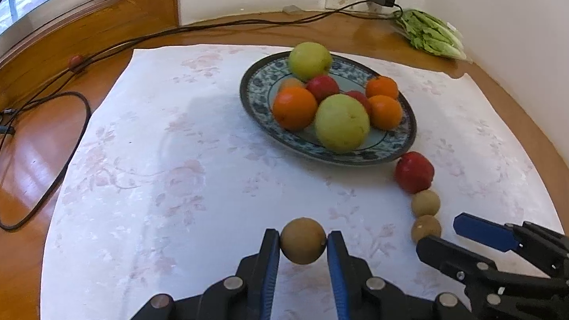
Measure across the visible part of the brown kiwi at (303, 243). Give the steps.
Actual size ≈ 2.4 cm
Opposite edges: (303, 217), (303, 264)
Size in pixels = 264 - 217 = 47 px
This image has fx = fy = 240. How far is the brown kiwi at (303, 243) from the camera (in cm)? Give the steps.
Distance from the camera = focal length * actual size / size in pixels = 240 * 2.4 / 47 = 12.3 cm
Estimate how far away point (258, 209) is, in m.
0.16
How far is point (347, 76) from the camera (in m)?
0.27
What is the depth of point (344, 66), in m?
0.28
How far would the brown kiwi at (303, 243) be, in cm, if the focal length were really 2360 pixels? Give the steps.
Distance from the camera = focal length * actual size / size in pixels = 2360 * 2.4 / 47 = 120.5 cm
